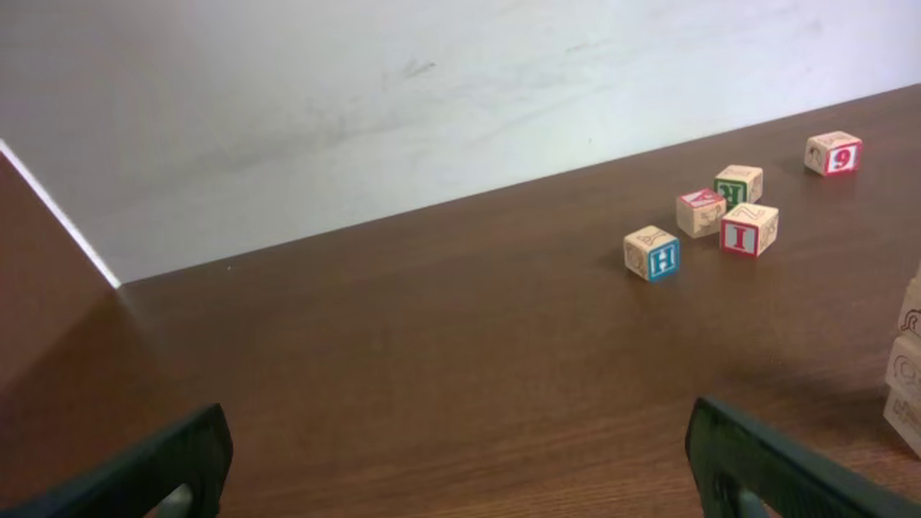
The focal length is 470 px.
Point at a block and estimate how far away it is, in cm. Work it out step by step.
Position in the image: (651, 245)
Opposite edges: (649, 226), (654, 280)
Size in pixels = √((654 - 649)² + (280 - 226)²) = 54 px
True size ≈ 4.6 cm
Distance = focal length · true size / size in pixels = 470 · 4.6 / 54 = 40.0 cm
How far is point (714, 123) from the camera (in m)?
0.584
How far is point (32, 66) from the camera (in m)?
0.541
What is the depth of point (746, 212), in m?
0.377
